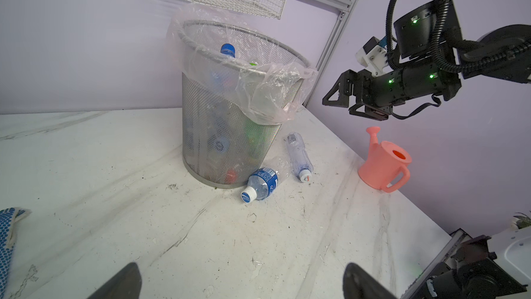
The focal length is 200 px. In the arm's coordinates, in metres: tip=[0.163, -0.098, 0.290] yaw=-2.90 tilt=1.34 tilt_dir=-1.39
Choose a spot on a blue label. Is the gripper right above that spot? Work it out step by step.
Blue label: pixel (263, 173)
Where the gripper would land: below the image
Gap right in the image ≈ 0.109 m
Gap up in the image ≈ 0.307 m
Image right, in the arm's axes = (cos(yaw), sin(yaw)) = (cos(-2.90), sin(-2.90)) = (-0.971, -0.239)
Image up, in the arm's axes = (-sin(yaw), cos(yaw)) = (0.239, -0.971)
Move = gap right * image right + gap up * image up = 0.109 * (-0.971, -0.239) + 0.307 * (0.239, -0.971) = (-0.032, -0.324) m
Goal = tip + move = (0.163, -0.098) + (-0.032, -0.324) = (0.131, -0.422) m
Length of the move = sqrt((-0.032)^2 + (-0.324)^2) = 0.326 m
Lined up (within 0.02 m)? 0.326 >= 0.02, so no
